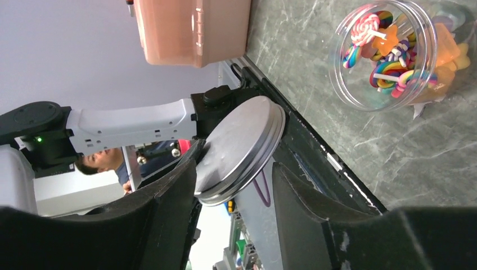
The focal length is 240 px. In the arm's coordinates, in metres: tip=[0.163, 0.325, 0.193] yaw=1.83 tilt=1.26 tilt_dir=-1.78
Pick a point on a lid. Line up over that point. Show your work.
Lid: pixel (244, 138)
Going straight down, the gripper lands at: (233, 164)
Gap right in the picture ≈ -0.001 m
Gap up in the picture ≈ 0.017 m
Picture right, in the arm's axes = (cos(yaw), sin(yaw)) = (cos(1.83), sin(1.83)) = (-0.256, 0.967)
Picture up, in the arm's axes = (-sin(yaw), cos(yaw)) = (-0.967, -0.256)
Move = gap right * picture right + gap up * picture up = -0.001 * (-0.256, 0.967) + 0.017 * (-0.967, -0.256) = (-0.016, -0.005) m
Target = tip + move = (0.163, 0.325) + (-0.016, -0.005) = (0.147, 0.320) m
Distance to move = sqrt((-0.016)^2 + (-0.005)^2) = 0.017 m
Lined up before the move (within 0.02 m)? 0.017 < 0.02, so yes
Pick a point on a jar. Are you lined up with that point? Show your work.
Jar: pixel (418, 68)
Going straight down, the gripper lands at: (233, 164)
Gap right in the picture ≈ 0.004 m
Gap up in the picture ≈ 0.051 m
Picture right, in the arm's axes = (cos(yaw), sin(yaw)) = (cos(1.83), sin(1.83)) = (-0.256, 0.967)
Picture up, in the arm's axes = (-sin(yaw), cos(yaw)) = (-0.967, -0.256)
Move = gap right * picture right + gap up * picture up = 0.004 * (-0.256, 0.967) + 0.051 * (-0.967, -0.256) = (-0.050, -0.009) m
Target = tip + move = (0.163, 0.325) + (-0.050, -0.009) = (0.113, 0.316) m
Distance to move = sqrt((-0.050)^2 + (-0.009)^2) = 0.051 m
Lined up (within 0.02 m)? 0.051 >= 0.02, so no
